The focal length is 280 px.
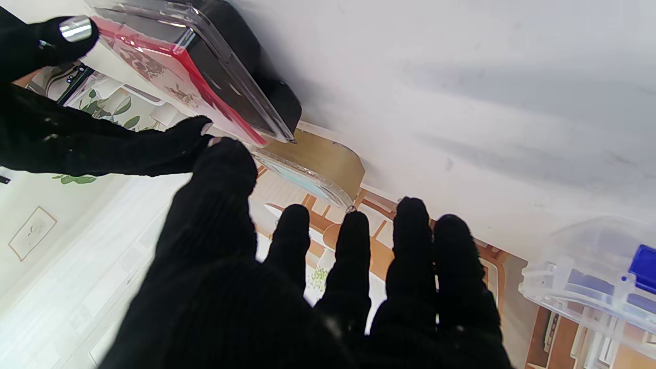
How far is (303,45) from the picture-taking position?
0.649 ft

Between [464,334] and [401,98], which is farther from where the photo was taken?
[401,98]

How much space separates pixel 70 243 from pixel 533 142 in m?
0.998

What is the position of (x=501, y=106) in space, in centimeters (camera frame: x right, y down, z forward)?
(10.0, -4.3, 16.1)

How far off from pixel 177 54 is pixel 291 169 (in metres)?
0.191

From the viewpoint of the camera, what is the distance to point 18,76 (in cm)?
15.0

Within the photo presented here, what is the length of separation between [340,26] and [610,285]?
0.249 meters

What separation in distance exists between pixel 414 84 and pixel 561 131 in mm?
87

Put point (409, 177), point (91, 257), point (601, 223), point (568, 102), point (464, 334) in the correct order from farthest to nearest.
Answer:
point (91, 257) > point (409, 177) > point (601, 223) > point (568, 102) > point (464, 334)

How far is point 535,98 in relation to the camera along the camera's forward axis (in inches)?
5.67

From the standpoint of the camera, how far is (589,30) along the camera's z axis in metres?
0.104

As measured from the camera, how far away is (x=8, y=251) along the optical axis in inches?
29.85

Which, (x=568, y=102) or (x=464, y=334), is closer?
(x=464, y=334)

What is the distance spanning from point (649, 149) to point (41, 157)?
1.103 feet

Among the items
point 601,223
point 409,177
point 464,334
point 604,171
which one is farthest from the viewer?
point 409,177

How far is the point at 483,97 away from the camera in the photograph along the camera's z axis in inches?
6.33

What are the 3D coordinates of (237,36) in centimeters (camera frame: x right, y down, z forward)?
(-6.6, -10.6, 20.2)

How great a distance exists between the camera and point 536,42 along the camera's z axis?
4.63 inches

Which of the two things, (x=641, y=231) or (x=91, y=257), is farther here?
(x=91, y=257)

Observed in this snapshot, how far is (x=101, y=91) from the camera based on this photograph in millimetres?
957

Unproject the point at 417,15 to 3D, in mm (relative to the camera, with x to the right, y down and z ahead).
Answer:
(43, -80, 134)

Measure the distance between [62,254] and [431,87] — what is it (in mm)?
963

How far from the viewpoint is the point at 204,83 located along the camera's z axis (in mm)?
204
